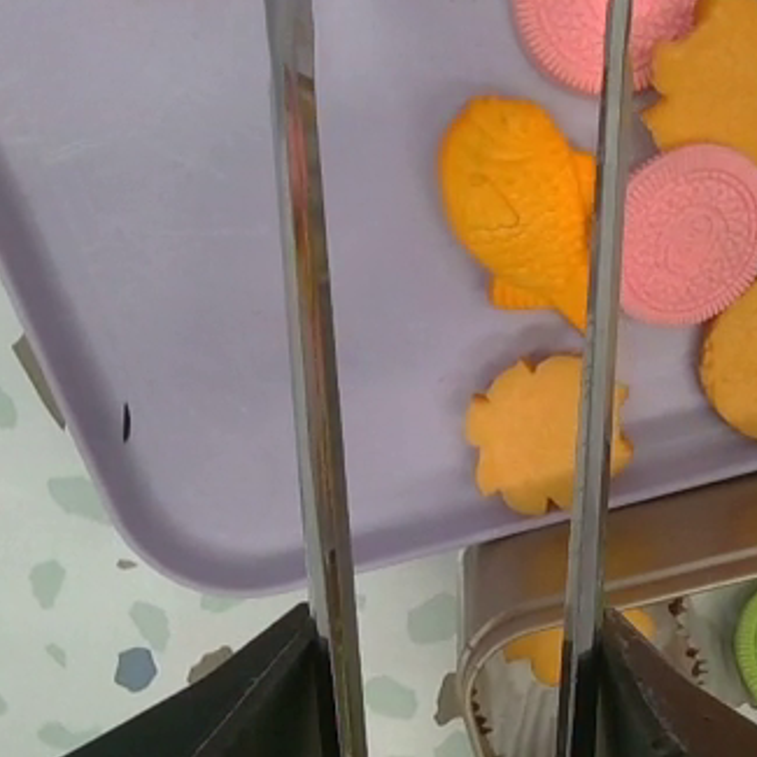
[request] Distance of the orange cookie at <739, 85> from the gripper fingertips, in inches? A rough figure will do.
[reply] 5 inches
